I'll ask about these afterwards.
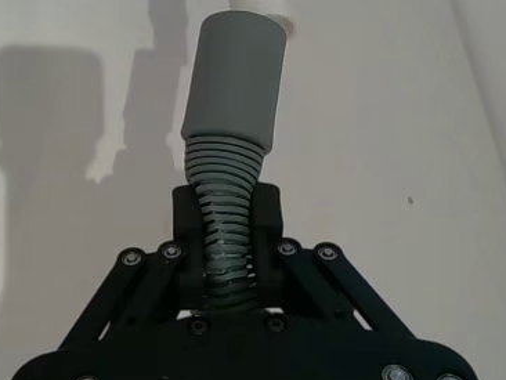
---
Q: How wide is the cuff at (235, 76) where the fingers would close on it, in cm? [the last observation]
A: Approx. 2.8 centimeters.
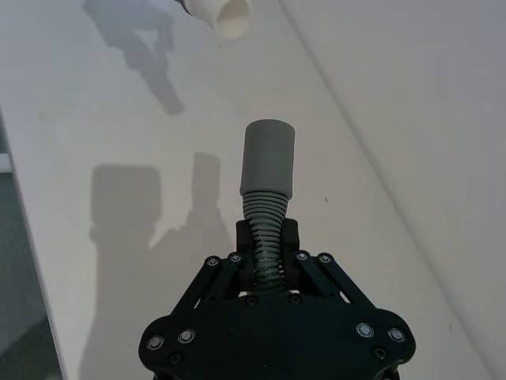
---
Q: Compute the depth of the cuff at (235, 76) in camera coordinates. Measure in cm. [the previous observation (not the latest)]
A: Approx. 17.5 centimeters.
